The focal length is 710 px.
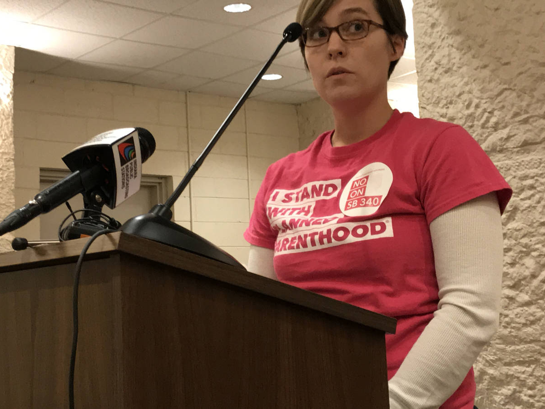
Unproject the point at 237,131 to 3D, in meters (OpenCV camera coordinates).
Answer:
(-0.33, -0.69, 6.71)

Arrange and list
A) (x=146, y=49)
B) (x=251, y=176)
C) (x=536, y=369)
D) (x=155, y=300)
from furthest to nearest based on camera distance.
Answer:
1. (x=251, y=176)
2. (x=146, y=49)
3. (x=536, y=369)
4. (x=155, y=300)

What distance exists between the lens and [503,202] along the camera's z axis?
102 cm

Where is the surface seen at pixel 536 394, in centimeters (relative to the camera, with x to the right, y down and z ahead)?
(53, 38, 143)

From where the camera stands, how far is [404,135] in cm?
114

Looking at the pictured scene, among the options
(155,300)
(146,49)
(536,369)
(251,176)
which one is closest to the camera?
(155,300)

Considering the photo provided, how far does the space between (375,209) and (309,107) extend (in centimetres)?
601

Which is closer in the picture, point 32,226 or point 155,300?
point 155,300

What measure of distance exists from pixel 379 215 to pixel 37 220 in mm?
4752

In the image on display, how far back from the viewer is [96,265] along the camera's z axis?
62 cm

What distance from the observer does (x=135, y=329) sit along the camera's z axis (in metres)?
0.60

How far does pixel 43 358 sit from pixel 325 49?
0.72 metres

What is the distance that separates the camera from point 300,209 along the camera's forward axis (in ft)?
3.89

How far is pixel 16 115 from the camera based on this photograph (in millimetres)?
5482

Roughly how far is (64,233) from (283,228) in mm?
438

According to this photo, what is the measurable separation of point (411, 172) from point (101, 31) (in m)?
4.02

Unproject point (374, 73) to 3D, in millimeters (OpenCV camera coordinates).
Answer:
(169, -217, 1188)

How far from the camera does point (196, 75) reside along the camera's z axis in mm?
5903

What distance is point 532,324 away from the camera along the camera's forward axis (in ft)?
4.72

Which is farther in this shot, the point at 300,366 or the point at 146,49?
the point at 146,49

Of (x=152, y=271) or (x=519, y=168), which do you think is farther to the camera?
(x=519, y=168)

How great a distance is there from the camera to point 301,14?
124 centimetres

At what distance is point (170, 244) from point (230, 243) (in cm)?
583
